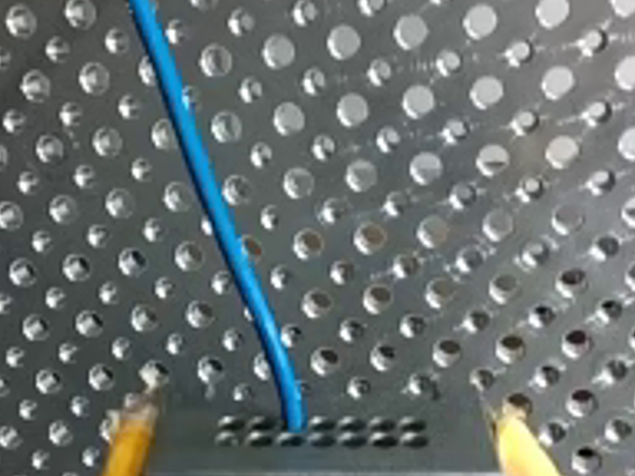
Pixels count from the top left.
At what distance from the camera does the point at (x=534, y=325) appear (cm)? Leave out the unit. 31.0
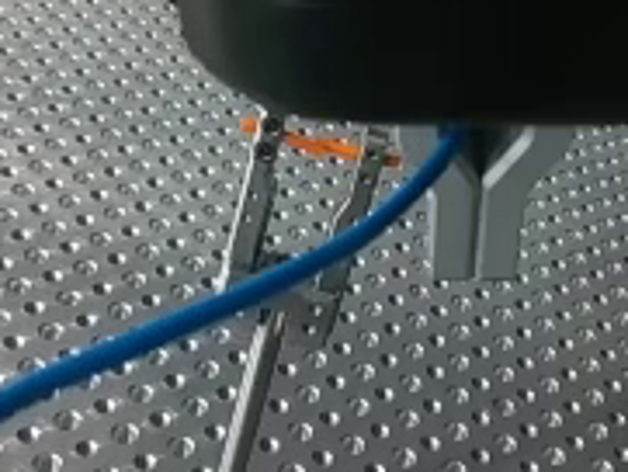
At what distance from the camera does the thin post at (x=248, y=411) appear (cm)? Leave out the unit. 30.2
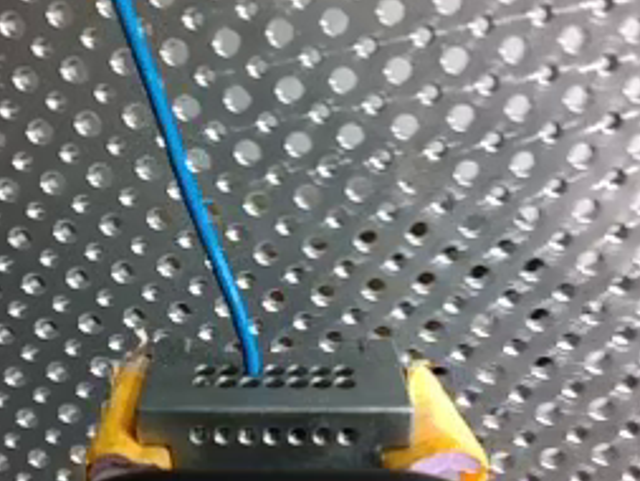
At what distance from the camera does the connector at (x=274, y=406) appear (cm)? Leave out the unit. 11.1
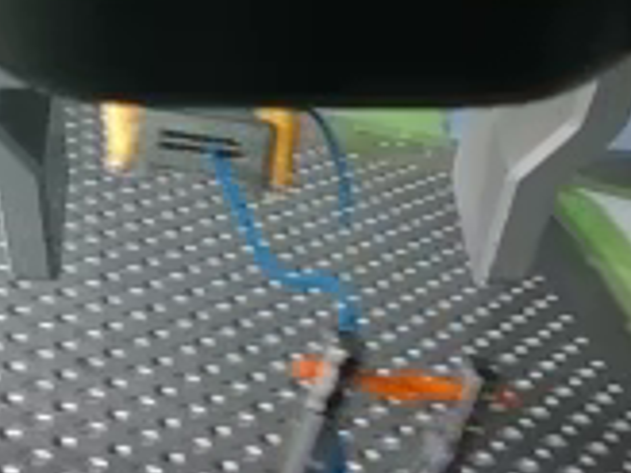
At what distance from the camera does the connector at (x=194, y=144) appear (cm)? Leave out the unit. 38.4
